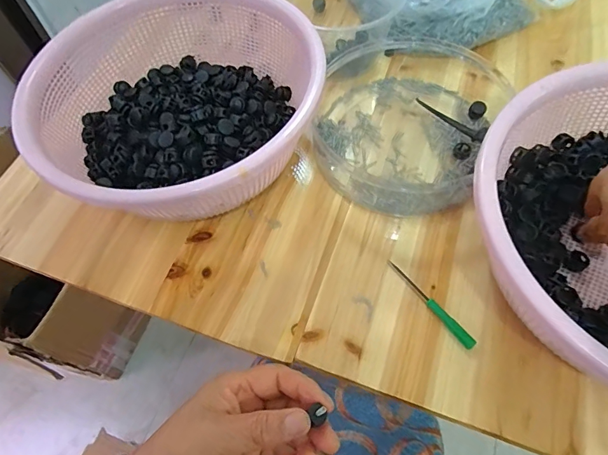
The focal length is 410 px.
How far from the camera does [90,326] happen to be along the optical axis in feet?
2.905

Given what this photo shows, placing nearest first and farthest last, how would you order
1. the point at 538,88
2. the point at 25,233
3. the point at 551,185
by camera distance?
the point at 538,88 → the point at 551,185 → the point at 25,233

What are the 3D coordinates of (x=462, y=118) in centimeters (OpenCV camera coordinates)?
(17.7, -12.2, 45.7)

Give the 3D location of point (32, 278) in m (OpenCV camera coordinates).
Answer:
(-0.789, 0.149, 1.192)

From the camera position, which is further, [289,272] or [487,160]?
[289,272]

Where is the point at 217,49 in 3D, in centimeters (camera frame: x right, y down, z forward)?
(-11.7, -24.0, 55.3)

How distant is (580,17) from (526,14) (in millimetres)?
78

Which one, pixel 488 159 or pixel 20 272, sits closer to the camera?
pixel 488 159

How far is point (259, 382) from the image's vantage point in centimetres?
28.9

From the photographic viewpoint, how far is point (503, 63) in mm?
502

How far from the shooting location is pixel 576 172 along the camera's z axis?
14.74 inches

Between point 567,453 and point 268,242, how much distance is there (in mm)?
288

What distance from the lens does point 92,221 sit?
427 millimetres

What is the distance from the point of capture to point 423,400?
319 millimetres

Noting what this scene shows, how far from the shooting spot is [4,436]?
107.6 centimetres

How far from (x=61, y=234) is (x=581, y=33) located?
65.9cm

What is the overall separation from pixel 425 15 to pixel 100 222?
434 mm

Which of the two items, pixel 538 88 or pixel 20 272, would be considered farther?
pixel 20 272

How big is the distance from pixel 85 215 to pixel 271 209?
0.200 metres

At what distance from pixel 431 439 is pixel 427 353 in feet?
1.030

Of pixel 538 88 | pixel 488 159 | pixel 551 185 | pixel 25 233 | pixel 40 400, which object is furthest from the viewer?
pixel 40 400

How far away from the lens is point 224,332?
0.359 meters

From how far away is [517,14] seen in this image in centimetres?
51.0
